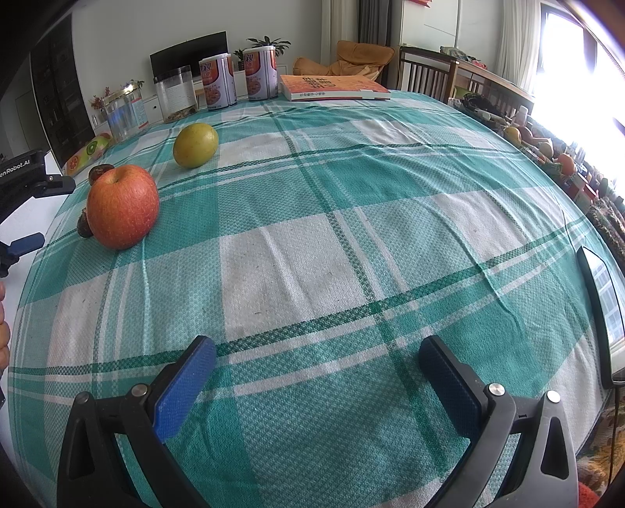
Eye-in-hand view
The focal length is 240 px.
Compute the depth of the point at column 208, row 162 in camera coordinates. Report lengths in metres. 0.222
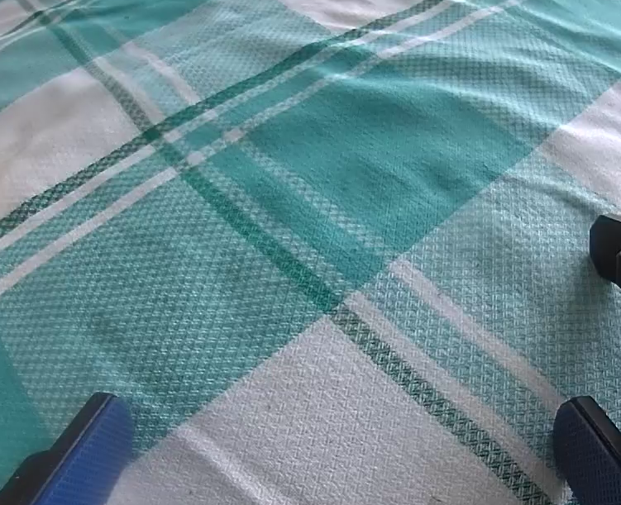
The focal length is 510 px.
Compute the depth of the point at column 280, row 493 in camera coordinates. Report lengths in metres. 0.102
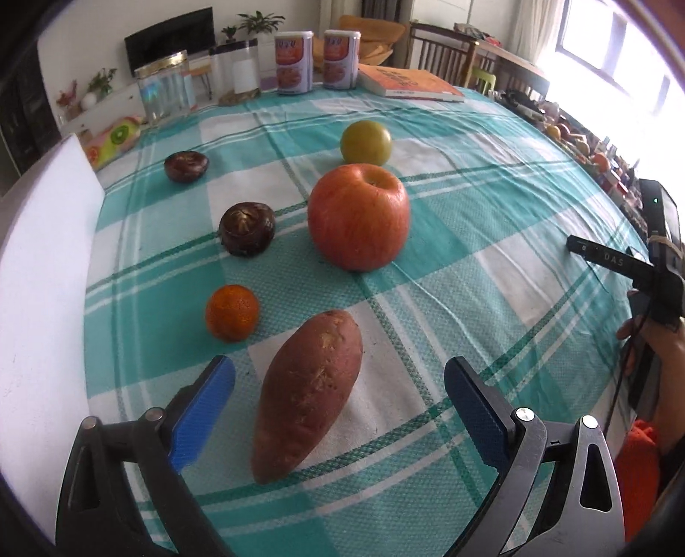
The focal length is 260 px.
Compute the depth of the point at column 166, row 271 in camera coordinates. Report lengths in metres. 0.167
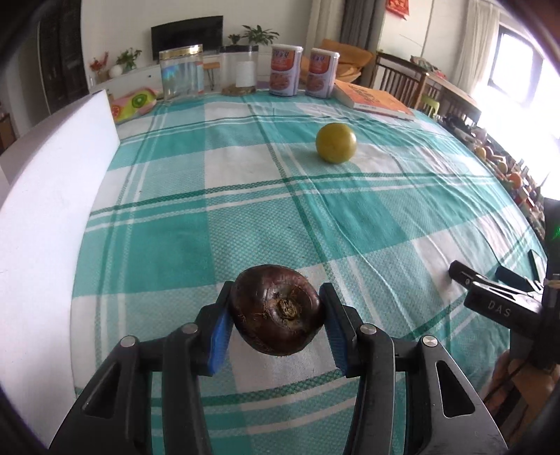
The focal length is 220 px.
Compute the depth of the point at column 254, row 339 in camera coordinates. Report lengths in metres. 0.088
